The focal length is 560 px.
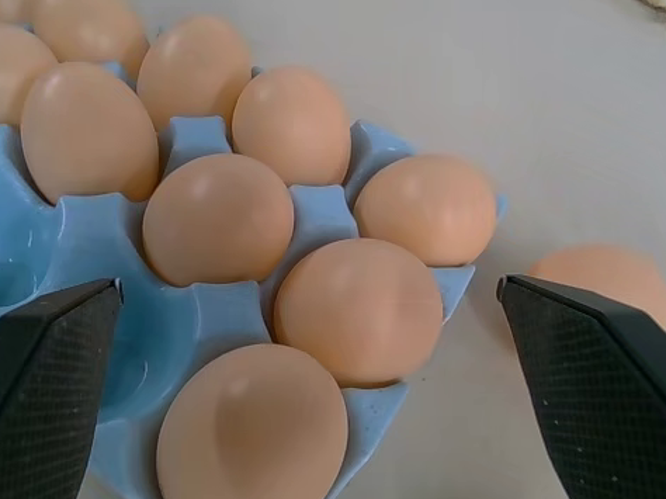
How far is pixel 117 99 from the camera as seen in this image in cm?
14.7

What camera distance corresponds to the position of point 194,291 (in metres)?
0.12

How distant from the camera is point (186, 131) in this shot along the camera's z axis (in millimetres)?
160

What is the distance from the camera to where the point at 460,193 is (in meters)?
0.15

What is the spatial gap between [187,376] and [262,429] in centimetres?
2.5

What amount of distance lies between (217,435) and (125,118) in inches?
3.60

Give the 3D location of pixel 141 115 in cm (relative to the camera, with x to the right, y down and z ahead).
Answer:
(-5.4, -3.8, 15.2)

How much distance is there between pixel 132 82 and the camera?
0.18m

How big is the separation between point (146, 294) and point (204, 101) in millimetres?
67

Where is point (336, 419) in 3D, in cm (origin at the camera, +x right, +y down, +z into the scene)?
(0.1, 3.3, 10.6)

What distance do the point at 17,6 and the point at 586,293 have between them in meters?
0.20

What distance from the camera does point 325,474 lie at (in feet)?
0.33

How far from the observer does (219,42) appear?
0.17 meters

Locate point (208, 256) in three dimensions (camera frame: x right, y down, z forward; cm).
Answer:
(-2.9, 0.2, 12.9)

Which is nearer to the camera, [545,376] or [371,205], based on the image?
[545,376]

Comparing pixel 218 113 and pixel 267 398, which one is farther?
pixel 218 113

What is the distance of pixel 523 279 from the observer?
10.2cm

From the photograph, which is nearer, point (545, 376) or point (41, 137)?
point (545, 376)

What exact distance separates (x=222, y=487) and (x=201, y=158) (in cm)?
8.1

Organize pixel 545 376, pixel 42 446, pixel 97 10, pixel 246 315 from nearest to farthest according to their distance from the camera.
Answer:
pixel 42 446, pixel 545 376, pixel 246 315, pixel 97 10

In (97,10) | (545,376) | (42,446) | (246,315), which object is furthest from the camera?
(97,10)

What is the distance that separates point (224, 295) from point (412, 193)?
0.184 ft

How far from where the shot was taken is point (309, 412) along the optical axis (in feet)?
0.34
